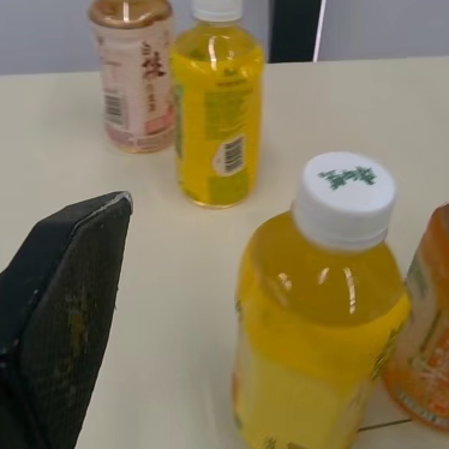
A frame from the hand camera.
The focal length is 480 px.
**Subtracting the camera distance of the cap at pixel (x=345, y=196) from that of the orange tea bottle at pixel (x=447, y=373), is the result positive or negative?**
positive

**If you flipped this picture across its vertical axis, on which side of the orange tea bottle at pixel (x=447, y=373) would the cap at pixel (x=345, y=196) be: right or left?**
right

**If you traced a finger across the picture starting from its right side, would it hit the cap at pixel (x=345, y=196) after the orange tea bottle at pixel (x=447, y=373)?**
yes

**Is the sign of range_to(the cap at pixel (x=345, y=196)) minus range_to(the orange tea bottle at pixel (x=447, y=373)) negative or positive?**
negative

